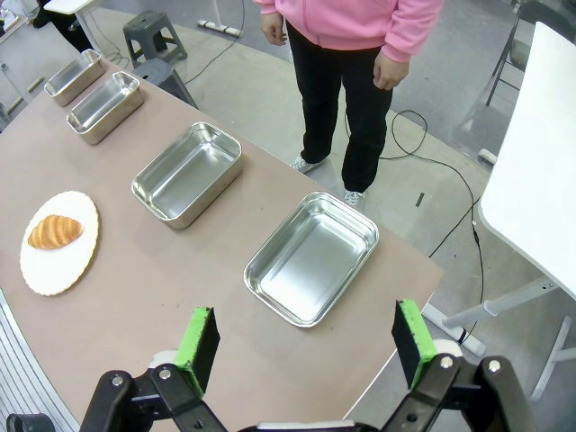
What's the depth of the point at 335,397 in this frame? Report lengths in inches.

Around 16.1 inches.

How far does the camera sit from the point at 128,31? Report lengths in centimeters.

Around 178.1 centimeters.

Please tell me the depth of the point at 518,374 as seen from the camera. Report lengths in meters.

Depth: 1.095 meters.

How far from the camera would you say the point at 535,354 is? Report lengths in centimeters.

112.3 centimeters or so.

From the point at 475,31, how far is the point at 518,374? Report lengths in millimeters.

Close to 2727 millimeters.

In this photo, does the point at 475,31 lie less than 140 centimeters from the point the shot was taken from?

No

